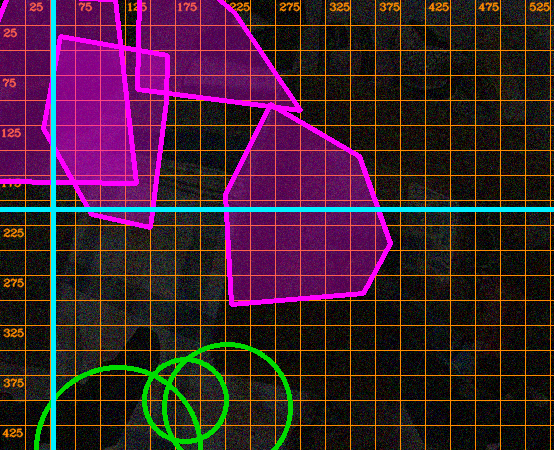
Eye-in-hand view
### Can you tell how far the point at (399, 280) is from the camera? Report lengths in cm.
~27.7 centimeters.

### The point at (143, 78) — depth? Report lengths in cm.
~140.2 centimeters.

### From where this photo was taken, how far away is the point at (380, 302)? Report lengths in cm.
~25.1 centimeters.

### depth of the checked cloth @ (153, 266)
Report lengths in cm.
~27.4 centimeters.

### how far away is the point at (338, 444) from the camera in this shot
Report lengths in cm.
~19.0 centimeters.

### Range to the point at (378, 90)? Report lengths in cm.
~23.3 centimeters.

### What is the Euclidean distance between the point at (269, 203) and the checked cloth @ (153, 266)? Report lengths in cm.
~13.5 centimeters.

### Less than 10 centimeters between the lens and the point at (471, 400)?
Yep.

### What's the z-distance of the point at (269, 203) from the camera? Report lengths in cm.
~27.1 centimeters.

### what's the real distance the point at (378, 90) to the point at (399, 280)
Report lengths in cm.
~18.8 centimeters.

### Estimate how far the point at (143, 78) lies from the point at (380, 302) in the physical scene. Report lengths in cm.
~172.0 centimeters.

